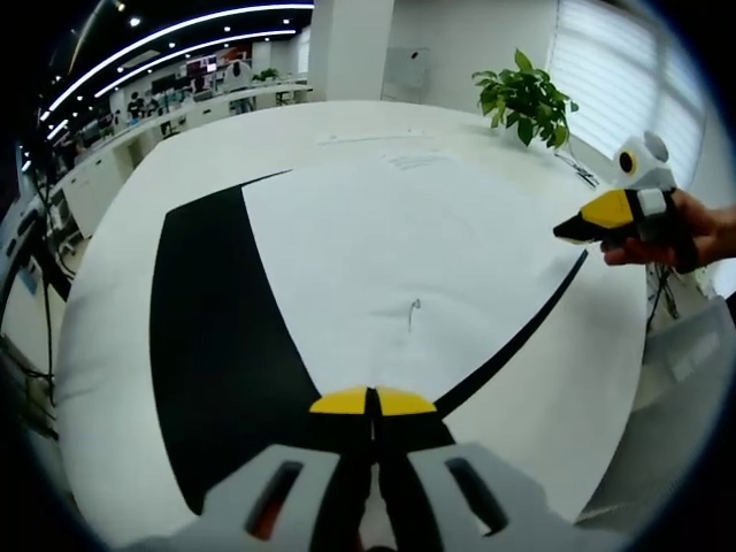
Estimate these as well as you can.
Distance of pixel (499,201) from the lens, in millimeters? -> It's about 276 mm away.
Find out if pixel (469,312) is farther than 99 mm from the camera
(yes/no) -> yes
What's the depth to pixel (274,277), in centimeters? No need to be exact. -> Estimated at 17 cm.
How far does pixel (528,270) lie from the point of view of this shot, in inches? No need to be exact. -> Maybe 8 in.
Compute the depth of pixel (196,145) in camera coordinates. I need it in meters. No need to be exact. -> 0.42 m, roughly.
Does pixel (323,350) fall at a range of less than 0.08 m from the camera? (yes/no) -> no
